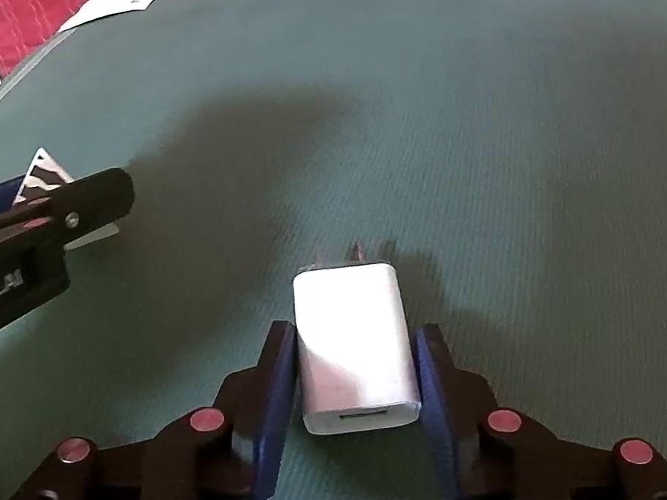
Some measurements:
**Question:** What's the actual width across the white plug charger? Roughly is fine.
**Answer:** 3 cm

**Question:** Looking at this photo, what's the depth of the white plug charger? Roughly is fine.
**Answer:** 11 cm

